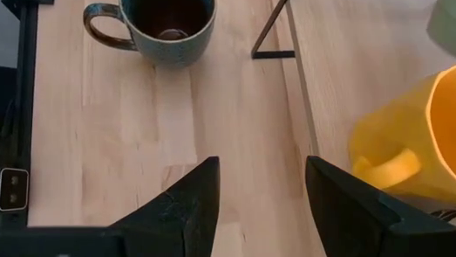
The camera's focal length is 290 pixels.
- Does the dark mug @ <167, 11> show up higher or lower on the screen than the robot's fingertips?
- higher
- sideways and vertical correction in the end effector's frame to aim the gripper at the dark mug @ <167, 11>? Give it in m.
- left: 0.103 metres, up: 0.054 metres
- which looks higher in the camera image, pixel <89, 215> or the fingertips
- the fingertips
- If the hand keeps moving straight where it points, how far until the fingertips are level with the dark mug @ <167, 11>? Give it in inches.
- about 11.4 inches
